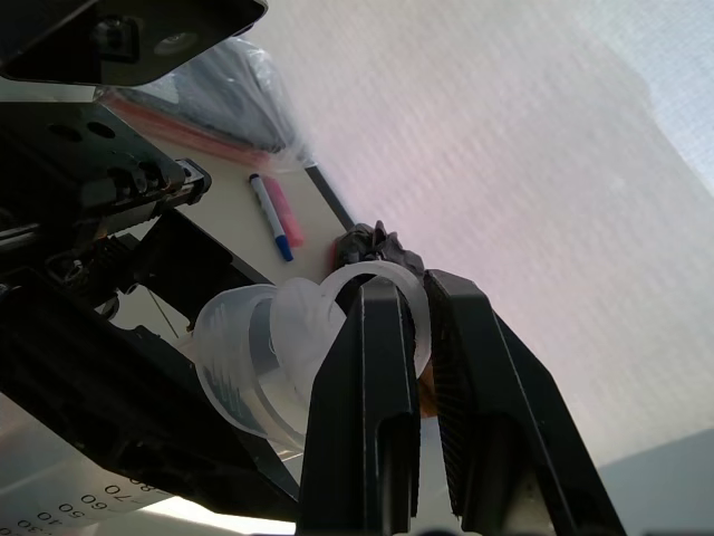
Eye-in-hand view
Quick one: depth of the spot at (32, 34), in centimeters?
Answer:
Estimated at 6.9 cm.
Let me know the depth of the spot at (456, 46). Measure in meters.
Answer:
Depth: 0.695 m.
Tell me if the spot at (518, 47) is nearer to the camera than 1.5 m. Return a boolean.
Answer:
True
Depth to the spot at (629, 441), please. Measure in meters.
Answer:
Maybe 0.741 m.
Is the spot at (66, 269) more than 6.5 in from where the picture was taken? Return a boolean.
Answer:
False
